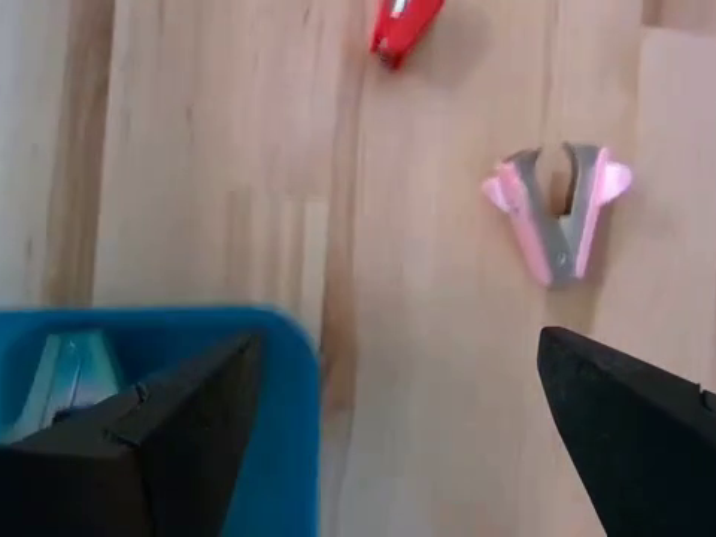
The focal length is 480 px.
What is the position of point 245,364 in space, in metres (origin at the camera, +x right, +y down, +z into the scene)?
(-0.021, 0.018, 0.092)

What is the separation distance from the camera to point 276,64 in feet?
0.645

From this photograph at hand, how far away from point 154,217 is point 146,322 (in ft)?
0.136

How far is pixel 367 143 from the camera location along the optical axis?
200 mm

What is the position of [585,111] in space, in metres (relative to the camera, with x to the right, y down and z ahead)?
(0.100, -0.069, 0.212)

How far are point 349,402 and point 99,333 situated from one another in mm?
99

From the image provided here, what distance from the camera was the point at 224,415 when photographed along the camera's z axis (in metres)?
0.083

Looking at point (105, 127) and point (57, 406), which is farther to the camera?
point (105, 127)

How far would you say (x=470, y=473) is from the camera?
0.204m

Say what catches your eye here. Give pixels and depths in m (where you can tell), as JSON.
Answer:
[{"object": "metal staple remover", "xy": [67, 379], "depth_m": 0.167}, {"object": "small red stapler", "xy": [404, 23]}, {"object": "pink staple remover", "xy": [561, 254], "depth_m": 0.197}]

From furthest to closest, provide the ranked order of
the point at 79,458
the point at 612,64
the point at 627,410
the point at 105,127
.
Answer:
1. the point at 612,64
2. the point at 105,127
3. the point at 627,410
4. the point at 79,458

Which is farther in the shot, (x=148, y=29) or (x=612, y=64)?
(x=612, y=64)

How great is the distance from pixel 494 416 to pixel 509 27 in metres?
0.168

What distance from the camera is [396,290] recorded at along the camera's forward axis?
20.1 cm

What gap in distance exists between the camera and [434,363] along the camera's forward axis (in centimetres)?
20.3

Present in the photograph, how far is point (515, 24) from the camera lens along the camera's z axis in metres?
0.209

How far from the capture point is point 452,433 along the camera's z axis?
20.4 centimetres

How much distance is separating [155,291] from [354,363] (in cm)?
8.4
